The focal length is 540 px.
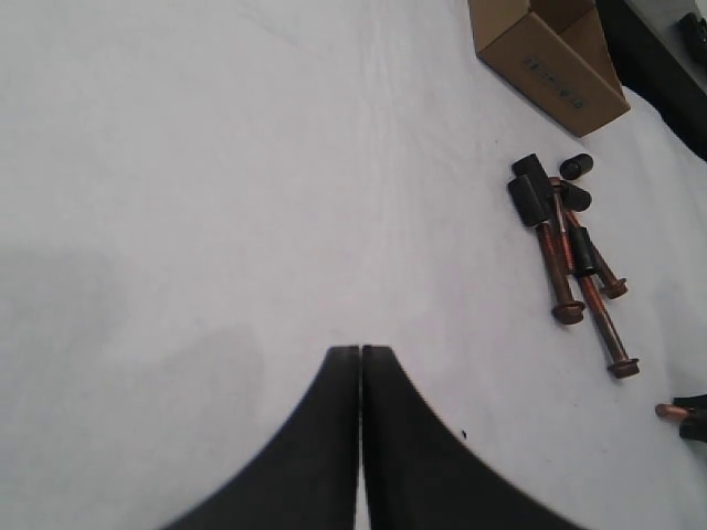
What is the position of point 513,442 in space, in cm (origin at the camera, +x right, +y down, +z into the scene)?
(7.8, 9.9, 27.1)

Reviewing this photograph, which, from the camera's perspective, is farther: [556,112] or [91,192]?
[556,112]

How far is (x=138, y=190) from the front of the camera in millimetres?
194

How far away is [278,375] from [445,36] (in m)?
0.306

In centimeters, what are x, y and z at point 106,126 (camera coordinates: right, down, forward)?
(-8.8, -4.1, 19.6)

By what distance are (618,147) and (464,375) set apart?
0.410m

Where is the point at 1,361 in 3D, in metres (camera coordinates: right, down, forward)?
(-0.094, 0.032, 0.147)

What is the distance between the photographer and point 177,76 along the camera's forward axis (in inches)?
8.92

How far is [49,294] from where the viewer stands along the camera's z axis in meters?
0.162

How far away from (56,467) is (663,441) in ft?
1.225

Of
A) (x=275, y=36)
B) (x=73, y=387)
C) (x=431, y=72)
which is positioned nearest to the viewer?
(x=73, y=387)

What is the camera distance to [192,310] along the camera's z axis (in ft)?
0.620

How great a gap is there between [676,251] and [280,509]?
597 millimetres

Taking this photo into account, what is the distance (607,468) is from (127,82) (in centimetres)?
31.7

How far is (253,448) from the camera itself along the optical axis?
0.600 feet

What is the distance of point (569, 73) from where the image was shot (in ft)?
1.432

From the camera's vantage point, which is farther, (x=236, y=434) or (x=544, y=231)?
(x=544, y=231)

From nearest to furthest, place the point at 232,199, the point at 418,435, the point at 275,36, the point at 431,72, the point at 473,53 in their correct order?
the point at 418,435 → the point at 232,199 → the point at 275,36 → the point at 431,72 → the point at 473,53

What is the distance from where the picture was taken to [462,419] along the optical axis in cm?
25.4

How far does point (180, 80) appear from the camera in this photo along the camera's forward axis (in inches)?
8.94

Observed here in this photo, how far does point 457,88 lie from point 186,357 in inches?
11.22

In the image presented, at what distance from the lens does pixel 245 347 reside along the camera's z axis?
0.196m

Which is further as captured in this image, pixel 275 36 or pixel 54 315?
pixel 275 36
